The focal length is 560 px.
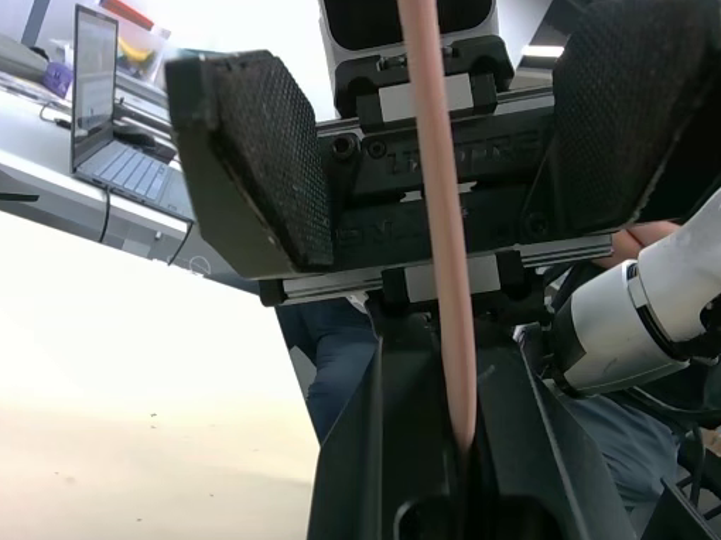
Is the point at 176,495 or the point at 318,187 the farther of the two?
the point at 176,495

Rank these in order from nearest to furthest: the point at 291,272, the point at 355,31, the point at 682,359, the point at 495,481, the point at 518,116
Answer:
the point at 495,481
the point at 291,272
the point at 518,116
the point at 355,31
the point at 682,359

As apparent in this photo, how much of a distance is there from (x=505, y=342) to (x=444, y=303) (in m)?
0.019

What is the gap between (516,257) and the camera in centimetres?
11.7

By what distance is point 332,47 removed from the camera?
147 millimetres

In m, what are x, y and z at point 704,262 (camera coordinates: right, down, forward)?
(0.160, -0.004, 0.247)

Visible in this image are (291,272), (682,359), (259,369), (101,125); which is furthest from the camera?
(101,125)

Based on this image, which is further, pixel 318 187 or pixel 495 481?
pixel 318 187

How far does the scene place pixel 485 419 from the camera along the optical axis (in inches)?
2.44

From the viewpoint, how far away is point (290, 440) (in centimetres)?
42.1

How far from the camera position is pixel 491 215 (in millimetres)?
117

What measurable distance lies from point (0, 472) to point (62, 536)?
0.161ft

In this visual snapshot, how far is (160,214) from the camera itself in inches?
33.18

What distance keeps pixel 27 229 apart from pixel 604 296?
20.71 inches

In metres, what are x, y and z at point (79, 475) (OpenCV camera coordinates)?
(-0.149, 0.109, 0.300)

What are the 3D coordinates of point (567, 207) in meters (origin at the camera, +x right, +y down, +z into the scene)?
(0.034, -0.010, 0.090)

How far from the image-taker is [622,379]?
0.975 feet

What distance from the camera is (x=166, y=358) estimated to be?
1.488ft

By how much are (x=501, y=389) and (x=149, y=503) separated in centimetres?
29.1

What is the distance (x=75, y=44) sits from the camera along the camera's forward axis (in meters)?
0.820

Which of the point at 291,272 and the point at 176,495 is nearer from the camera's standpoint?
the point at 291,272

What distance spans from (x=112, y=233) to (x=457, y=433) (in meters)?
0.837
